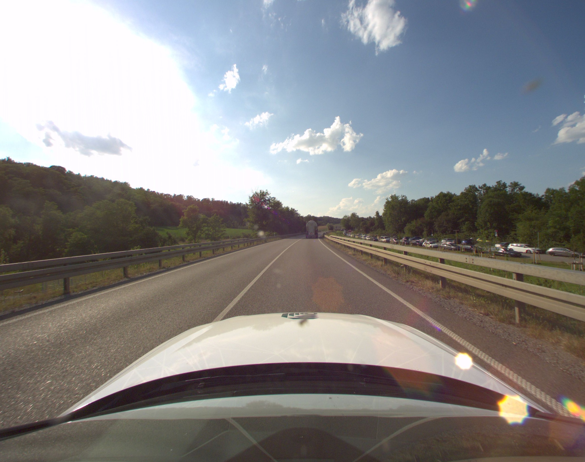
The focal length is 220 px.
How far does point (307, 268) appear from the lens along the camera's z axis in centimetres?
866

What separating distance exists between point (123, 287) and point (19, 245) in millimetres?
118959

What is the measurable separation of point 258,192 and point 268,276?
52511mm

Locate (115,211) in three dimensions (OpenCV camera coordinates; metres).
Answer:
(-66.13, -6.48, 79.80)

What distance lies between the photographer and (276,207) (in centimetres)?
6359

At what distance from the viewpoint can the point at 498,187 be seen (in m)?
76.0

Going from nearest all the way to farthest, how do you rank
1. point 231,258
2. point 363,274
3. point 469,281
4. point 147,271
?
1. point 469,281
2. point 363,274
3. point 147,271
4. point 231,258

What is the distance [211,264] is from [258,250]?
7.09m

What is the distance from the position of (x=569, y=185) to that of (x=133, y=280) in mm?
70202

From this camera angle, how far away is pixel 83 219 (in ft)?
256

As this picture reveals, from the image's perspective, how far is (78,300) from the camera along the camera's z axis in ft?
15.8

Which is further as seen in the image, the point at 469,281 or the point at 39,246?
the point at 39,246

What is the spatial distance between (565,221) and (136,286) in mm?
62397

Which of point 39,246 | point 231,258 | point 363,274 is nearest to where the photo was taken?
point 363,274

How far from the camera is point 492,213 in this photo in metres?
63.7

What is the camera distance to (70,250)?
66.3 m

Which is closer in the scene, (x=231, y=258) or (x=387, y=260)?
(x=387, y=260)

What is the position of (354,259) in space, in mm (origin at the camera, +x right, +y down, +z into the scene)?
(2991, 1509, 11210)

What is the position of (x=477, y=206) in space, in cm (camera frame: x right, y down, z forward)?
(6146, -784, 7426)

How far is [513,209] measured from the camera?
6399cm

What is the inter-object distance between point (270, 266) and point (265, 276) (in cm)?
213

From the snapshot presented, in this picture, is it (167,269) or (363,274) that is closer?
(363,274)

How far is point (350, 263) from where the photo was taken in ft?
32.9
